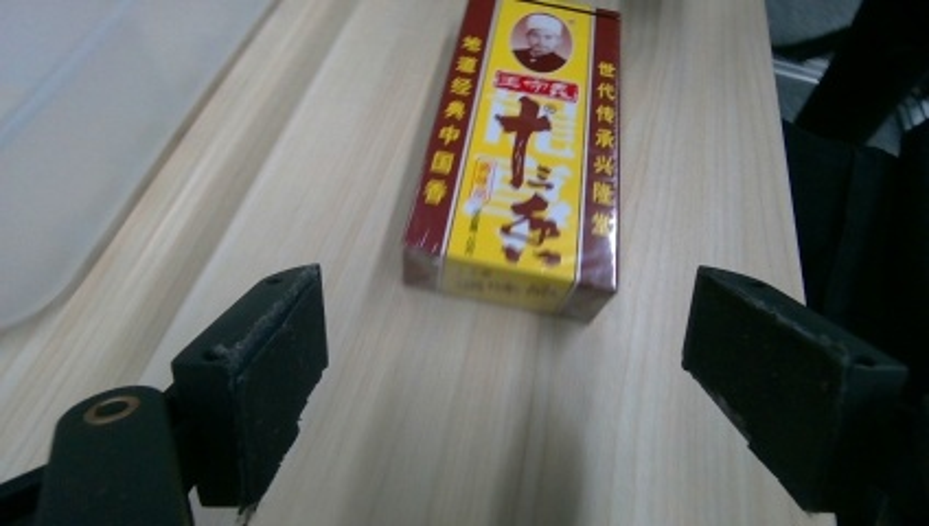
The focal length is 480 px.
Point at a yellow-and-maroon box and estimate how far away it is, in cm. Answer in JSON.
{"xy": [511, 242], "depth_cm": 12.9}
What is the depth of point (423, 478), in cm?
12.2
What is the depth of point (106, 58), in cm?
11.6
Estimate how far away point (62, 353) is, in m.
0.127
